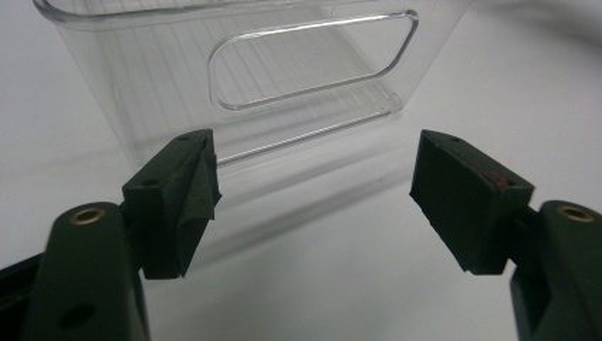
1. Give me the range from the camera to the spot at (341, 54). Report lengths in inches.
8.3
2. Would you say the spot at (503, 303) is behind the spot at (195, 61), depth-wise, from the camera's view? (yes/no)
Yes
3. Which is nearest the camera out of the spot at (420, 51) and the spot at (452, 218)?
spot at (452, 218)
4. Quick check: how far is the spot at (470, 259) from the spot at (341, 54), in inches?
6.5
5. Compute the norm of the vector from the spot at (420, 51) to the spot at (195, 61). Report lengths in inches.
4.2
